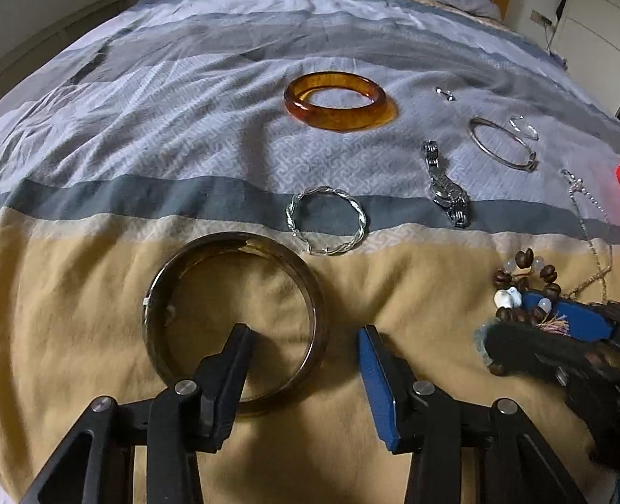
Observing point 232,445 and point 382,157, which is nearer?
point 232,445

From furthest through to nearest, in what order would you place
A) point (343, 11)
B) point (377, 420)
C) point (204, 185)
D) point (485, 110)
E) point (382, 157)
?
point (343, 11), point (485, 110), point (382, 157), point (204, 185), point (377, 420)

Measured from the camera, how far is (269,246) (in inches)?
4.70

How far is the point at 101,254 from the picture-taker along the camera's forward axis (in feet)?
0.382

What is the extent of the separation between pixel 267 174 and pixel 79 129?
0.168 m

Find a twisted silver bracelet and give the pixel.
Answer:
(326, 226)

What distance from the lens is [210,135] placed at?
159 mm

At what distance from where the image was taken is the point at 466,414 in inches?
2.56

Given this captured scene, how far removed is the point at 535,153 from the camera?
0.197 metres

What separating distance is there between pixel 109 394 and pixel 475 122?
0.305m

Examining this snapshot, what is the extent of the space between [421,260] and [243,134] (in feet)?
0.401

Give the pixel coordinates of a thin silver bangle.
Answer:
[504, 149]

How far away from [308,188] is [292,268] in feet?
0.169

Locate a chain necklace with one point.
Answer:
(591, 229)

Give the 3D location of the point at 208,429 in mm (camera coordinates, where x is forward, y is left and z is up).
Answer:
(62, 26, -45)

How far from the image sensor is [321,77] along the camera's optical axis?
0.679 feet

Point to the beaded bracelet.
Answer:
[527, 276]

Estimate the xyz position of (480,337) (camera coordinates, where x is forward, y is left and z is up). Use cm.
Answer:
(10.8, -7.5, -3.7)

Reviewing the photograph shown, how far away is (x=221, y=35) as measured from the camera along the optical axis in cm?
28.3

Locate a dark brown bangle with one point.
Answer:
(230,241)

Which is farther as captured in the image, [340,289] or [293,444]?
[340,289]

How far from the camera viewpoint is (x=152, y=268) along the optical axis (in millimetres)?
115

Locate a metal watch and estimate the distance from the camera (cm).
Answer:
(445,186), 15.8 cm
